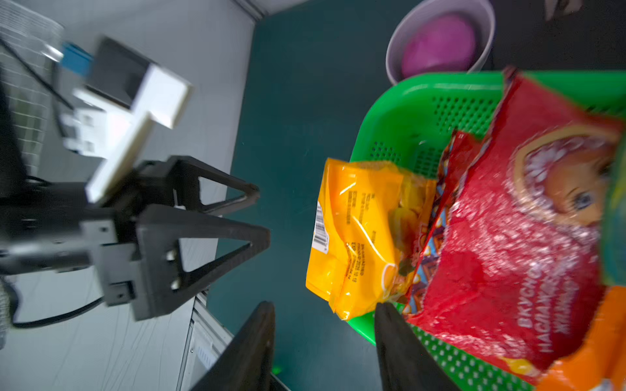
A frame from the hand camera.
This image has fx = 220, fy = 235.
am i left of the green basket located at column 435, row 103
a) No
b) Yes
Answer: b
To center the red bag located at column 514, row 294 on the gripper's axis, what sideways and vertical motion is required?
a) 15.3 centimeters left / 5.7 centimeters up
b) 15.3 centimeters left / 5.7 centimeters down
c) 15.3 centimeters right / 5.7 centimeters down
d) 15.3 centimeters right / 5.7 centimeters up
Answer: c
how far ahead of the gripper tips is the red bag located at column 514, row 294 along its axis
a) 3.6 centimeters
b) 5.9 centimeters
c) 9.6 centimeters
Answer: b
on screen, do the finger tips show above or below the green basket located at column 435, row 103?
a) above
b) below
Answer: b
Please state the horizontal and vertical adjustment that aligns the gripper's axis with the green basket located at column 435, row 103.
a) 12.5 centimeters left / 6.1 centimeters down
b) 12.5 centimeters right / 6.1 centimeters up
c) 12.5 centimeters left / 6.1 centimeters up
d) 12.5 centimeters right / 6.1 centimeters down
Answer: b
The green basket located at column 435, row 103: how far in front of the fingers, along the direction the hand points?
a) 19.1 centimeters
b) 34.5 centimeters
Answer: a
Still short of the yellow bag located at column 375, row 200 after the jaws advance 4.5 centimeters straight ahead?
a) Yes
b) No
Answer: a
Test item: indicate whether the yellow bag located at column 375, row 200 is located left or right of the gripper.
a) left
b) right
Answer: b
